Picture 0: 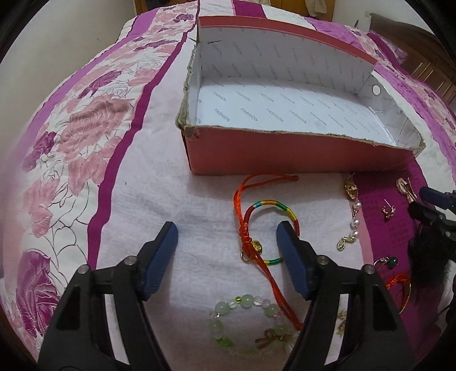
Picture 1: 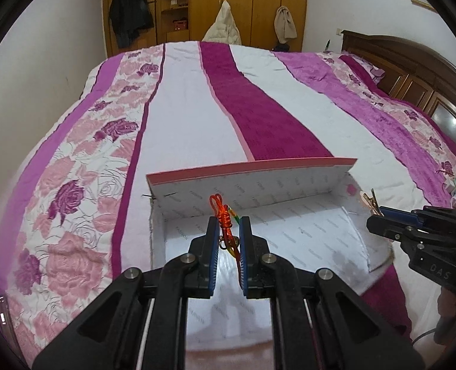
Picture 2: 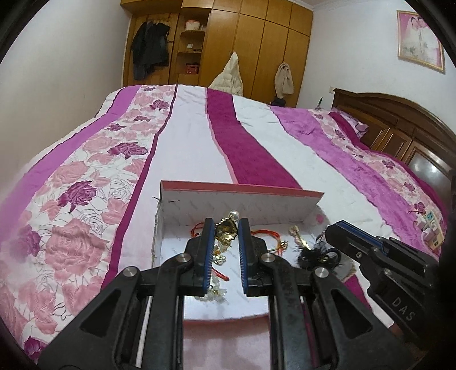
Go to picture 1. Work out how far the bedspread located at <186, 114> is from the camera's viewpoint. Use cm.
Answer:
41.8 cm
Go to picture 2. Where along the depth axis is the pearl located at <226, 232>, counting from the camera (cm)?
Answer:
12.2 cm
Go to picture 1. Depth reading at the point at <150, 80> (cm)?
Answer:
63.2 cm
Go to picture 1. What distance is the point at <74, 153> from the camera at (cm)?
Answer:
30.4 cm
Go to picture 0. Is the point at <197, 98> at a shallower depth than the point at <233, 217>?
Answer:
No
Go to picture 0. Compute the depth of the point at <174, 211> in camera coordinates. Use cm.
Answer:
11.0 cm
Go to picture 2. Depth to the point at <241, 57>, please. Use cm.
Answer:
198.9 cm
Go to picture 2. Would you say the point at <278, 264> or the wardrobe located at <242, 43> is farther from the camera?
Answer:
The wardrobe located at <242, 43>
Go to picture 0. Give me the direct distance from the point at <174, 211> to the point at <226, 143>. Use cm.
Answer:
5.5 cm
